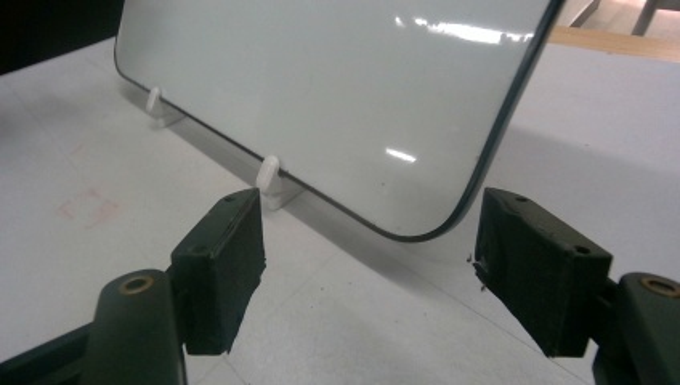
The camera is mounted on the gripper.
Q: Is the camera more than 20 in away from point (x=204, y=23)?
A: no
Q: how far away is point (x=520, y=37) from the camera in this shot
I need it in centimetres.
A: Close to 13.6 cm.
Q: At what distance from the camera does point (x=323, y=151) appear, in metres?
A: It's roughly 0.193 m from the lens.
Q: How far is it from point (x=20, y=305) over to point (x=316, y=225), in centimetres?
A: Estimated: 17.5 cm.
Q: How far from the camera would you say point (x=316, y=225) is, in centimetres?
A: Point (x=316, y=225) sits about 21.3 cm away.
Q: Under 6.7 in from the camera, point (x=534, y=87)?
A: no
